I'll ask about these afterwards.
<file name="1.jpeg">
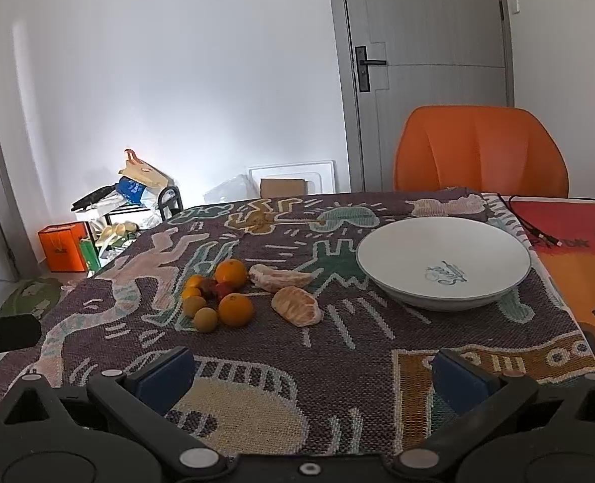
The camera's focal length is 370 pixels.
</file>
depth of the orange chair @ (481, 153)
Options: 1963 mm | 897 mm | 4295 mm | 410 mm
897 mm
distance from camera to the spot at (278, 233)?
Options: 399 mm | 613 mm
613 mm
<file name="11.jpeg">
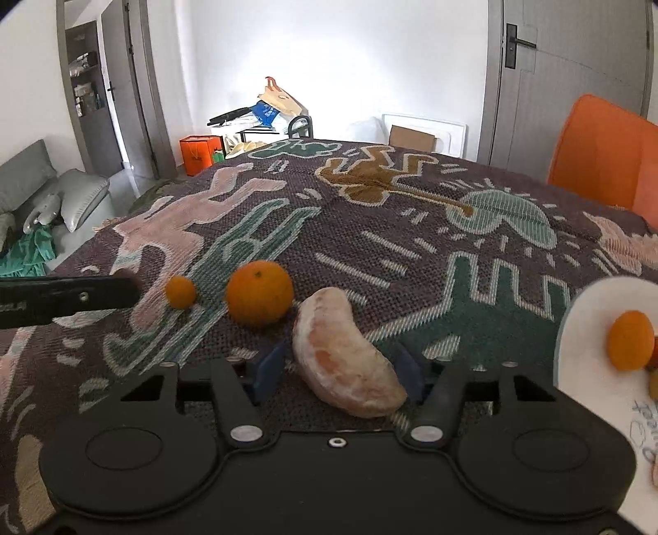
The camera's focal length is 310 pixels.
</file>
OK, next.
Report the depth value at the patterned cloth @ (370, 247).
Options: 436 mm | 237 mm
237 mm
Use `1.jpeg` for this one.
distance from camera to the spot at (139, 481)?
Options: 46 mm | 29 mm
46 mm
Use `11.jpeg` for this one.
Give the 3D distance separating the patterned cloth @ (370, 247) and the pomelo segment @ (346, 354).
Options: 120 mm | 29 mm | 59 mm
120 mm
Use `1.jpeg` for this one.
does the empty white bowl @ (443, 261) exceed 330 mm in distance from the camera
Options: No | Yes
Yes
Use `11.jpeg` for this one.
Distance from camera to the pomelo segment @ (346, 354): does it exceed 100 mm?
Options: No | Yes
Yes
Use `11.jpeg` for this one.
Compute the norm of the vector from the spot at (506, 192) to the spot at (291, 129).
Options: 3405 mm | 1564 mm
1564 mm
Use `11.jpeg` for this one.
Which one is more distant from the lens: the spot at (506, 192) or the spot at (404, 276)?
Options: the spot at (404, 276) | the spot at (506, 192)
the spot at (506, 192)
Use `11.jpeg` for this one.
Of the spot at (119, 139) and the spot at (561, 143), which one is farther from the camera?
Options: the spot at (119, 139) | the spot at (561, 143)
the spot at (119, 139)
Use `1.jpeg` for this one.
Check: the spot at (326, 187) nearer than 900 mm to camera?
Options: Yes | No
No
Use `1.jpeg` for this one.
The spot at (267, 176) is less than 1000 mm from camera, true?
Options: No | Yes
No
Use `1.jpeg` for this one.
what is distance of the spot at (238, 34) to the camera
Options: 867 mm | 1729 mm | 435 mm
1729 mm
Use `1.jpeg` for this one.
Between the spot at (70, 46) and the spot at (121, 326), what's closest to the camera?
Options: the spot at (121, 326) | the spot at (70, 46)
the spot at (121, 326)
